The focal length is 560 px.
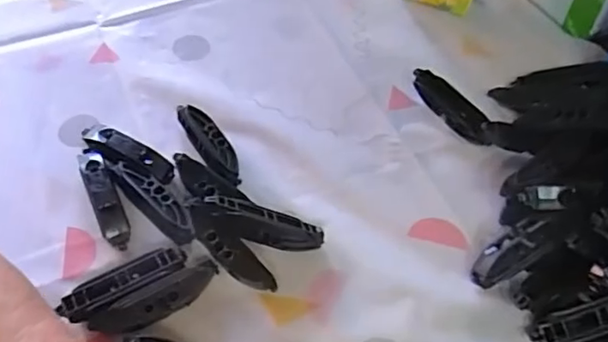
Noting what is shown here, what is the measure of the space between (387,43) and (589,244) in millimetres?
227

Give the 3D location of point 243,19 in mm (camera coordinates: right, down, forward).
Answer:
(-55, -137, 497)

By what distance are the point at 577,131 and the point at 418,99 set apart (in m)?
0.115

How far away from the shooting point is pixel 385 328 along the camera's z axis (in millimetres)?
358

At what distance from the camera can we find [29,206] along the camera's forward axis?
0.378m

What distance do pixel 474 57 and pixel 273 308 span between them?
27.7 cm

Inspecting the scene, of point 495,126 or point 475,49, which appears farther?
point 475,49

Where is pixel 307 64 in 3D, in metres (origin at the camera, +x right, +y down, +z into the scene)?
(0.002, -0.091, 0.477)

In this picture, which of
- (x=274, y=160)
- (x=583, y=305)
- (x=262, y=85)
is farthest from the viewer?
(x=262, y=85)

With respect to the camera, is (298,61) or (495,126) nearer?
(495,126)

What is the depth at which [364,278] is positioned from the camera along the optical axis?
37.5 cm

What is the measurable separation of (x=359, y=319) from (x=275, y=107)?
177 millimetres

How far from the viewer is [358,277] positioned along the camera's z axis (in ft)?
1.227

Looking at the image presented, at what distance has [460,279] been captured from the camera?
381 millimetres

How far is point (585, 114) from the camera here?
1.394 ft

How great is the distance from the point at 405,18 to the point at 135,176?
28.3 cm

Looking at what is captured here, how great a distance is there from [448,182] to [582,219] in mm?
90

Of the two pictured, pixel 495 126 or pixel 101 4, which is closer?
pixel 495 126

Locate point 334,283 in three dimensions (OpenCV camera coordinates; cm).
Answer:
(1.9, 7.2, 37.1)

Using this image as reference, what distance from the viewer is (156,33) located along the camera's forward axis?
47.8 cm

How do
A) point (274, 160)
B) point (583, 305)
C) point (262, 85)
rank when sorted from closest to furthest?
point (583, 305), point (274, 160), point (262, 85)

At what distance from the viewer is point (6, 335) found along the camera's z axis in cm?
22.0

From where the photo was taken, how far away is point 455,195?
417 millimetres
